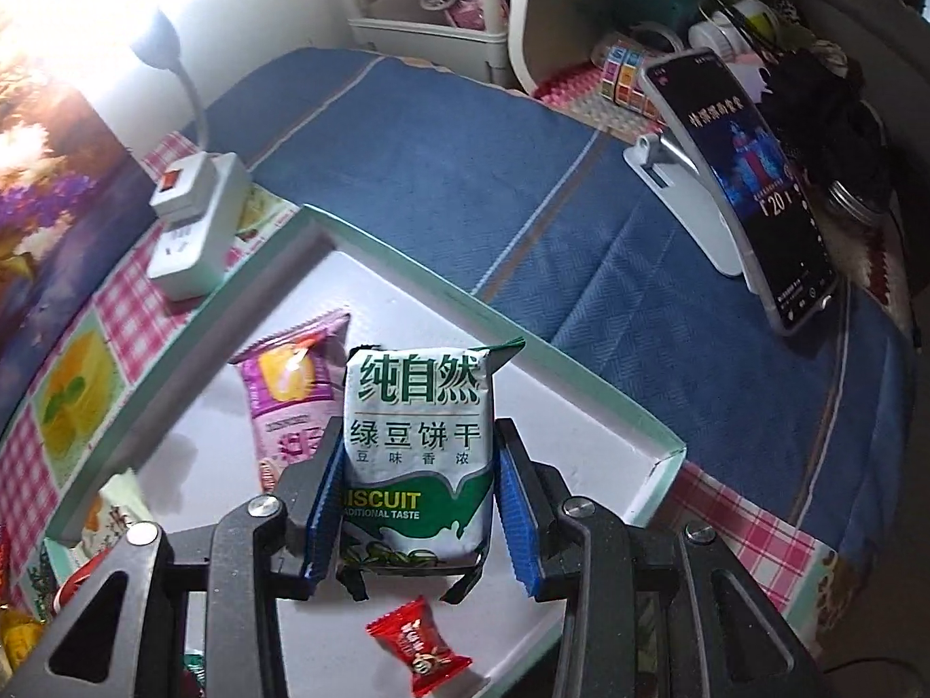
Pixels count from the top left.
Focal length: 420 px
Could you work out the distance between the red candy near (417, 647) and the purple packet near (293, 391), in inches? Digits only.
4.7
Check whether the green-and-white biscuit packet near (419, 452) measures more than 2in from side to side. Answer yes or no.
No
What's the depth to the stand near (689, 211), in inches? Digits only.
8.3
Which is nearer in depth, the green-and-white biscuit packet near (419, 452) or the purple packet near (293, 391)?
green-and-white biscuit packet
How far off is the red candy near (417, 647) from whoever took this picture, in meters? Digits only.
0.129
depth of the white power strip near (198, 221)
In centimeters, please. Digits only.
24.9
